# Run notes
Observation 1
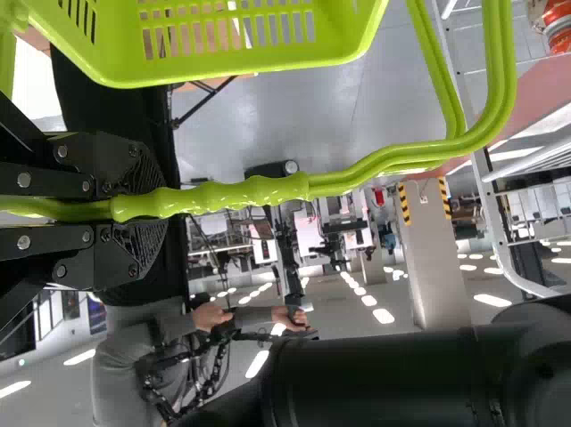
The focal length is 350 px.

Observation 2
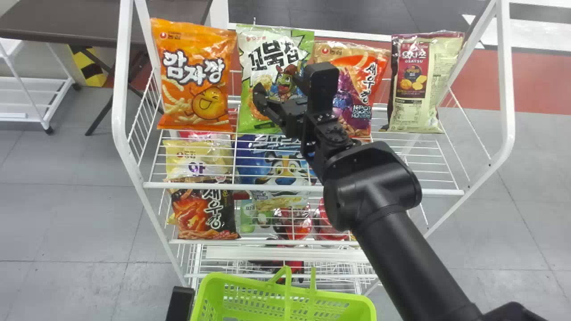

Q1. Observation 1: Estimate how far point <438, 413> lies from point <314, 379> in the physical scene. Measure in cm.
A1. 8.2

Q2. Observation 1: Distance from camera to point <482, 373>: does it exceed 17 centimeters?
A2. yes

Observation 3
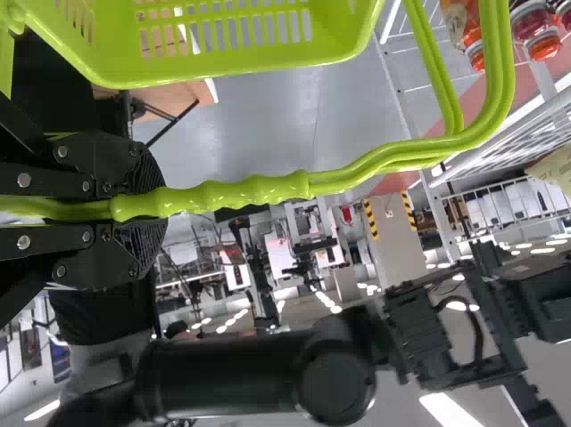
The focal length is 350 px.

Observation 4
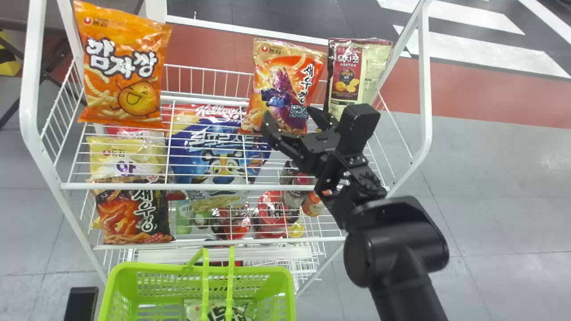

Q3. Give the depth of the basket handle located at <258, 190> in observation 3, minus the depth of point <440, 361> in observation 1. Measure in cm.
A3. -5.2

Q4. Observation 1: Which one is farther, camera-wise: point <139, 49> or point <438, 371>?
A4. point <139, 49>

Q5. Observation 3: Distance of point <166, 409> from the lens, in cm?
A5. 34.9

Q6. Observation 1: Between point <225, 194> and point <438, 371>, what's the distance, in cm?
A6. 17.8

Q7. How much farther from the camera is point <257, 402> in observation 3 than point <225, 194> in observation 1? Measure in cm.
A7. 17.4

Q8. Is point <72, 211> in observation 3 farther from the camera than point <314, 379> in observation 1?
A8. no

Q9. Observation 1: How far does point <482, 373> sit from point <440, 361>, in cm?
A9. 2.5

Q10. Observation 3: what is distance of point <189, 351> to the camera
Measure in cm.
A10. 36.9

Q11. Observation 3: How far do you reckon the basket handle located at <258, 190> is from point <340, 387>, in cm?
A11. 23.8

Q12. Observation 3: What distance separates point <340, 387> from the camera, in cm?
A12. 32.3

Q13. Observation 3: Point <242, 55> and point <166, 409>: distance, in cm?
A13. 35.8

